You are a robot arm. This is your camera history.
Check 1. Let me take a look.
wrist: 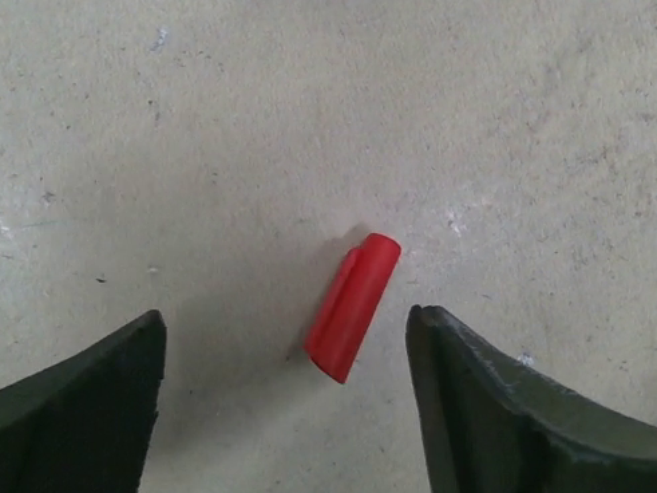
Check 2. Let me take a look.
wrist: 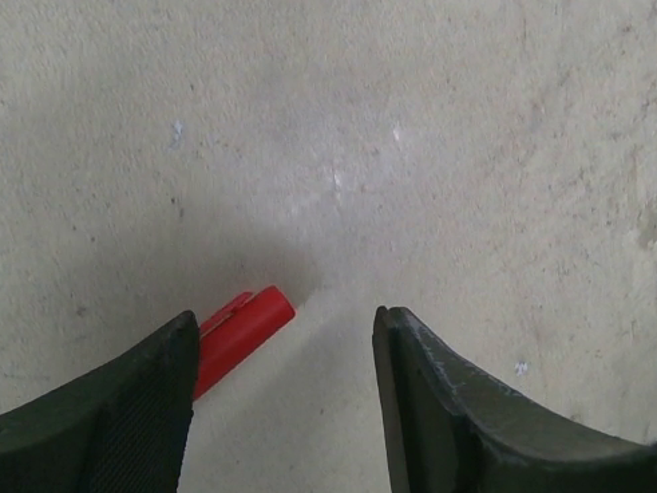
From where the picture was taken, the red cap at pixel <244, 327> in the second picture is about 0.16 m away.
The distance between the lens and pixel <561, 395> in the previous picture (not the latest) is 0.09 m.
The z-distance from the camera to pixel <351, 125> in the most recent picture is 0.16 m.
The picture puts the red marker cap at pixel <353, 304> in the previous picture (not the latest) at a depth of 0.17 m.
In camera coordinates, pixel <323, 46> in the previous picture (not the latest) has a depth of 0.16 m.
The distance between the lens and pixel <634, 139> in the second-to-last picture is 0.20 m.
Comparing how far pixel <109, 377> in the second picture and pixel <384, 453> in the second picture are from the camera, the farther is pixel <384, 453> in the second picture.
